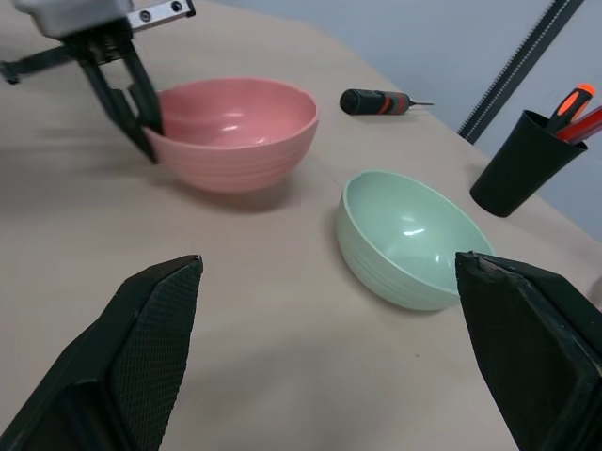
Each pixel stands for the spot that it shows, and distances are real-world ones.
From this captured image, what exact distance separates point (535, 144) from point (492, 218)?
0.359 feet

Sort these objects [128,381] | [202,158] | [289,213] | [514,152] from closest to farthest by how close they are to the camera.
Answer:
[128,381] < [202,158] < [289,213] < [514,152]

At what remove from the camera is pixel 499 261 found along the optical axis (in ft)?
0.274

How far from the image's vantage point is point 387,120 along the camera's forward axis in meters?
0.603

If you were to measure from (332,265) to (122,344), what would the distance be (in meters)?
0.252

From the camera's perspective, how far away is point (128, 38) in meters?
0.249

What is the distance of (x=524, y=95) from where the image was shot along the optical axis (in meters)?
0.798

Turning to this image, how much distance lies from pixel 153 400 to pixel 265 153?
0.675 ft

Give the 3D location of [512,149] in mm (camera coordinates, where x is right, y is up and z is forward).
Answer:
(262, 91, 448)

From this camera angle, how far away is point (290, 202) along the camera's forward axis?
344 millimetres

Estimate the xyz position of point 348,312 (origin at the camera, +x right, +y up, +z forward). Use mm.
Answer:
(39, -66, 277)

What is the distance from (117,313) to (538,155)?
0.487 m

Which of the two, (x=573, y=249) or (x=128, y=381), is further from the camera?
(x=573, y=249)

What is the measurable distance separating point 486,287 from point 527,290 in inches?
0.51

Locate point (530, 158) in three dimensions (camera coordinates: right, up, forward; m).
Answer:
(0.276, 0.078, 0.433)

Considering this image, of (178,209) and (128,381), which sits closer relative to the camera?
(128,381)

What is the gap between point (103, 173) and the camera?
282 mm

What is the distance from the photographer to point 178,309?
0.275 ft

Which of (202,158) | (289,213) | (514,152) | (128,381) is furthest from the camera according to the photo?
(514,152)

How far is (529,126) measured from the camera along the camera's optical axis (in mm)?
427

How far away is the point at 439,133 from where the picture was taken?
0.670 meters

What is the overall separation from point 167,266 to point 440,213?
300 mm

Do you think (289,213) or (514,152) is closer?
(289,213)
